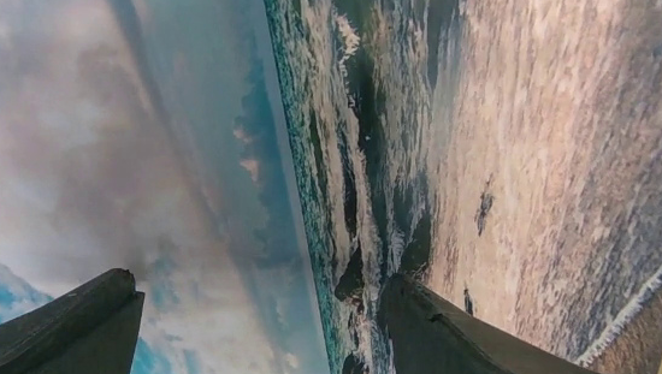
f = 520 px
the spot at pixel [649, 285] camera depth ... 0.172 m.
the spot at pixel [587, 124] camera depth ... 0.141 m.
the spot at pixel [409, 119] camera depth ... 0.135 m.
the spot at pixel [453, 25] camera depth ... 0.125 m.
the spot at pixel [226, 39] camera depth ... 0.121 m.
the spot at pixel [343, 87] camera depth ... 0.130 m.
